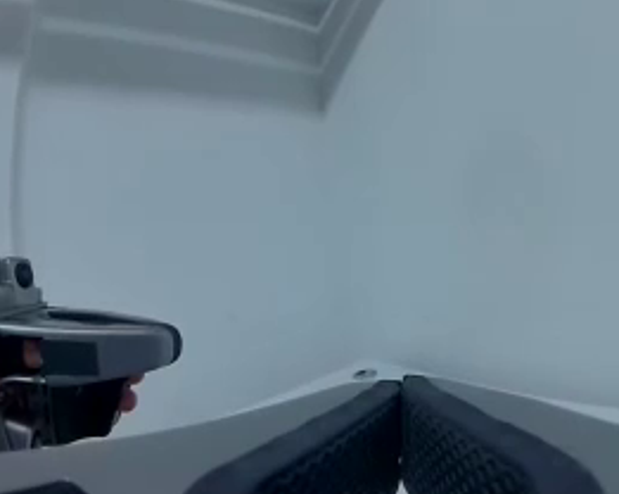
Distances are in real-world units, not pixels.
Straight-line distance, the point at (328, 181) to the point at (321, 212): 110 mm.
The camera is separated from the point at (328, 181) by 1230 mm.
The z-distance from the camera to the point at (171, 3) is 966 mm.
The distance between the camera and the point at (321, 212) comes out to 1230 mm.
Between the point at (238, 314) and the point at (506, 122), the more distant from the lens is the point at (238, 314).
